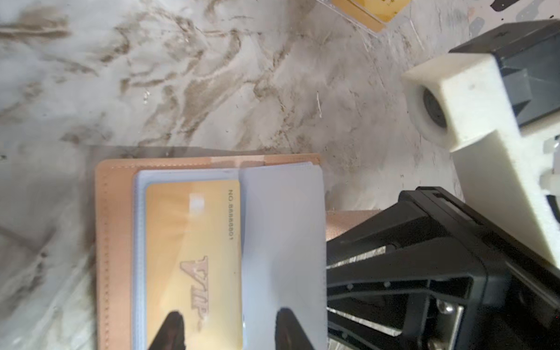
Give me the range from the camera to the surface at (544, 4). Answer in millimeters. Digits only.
613
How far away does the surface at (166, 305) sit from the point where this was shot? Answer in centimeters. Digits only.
14.0
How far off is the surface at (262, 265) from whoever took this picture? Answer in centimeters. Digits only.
16.2
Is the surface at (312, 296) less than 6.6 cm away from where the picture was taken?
No.
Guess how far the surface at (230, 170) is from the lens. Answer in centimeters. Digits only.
17.6
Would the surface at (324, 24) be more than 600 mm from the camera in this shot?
No.
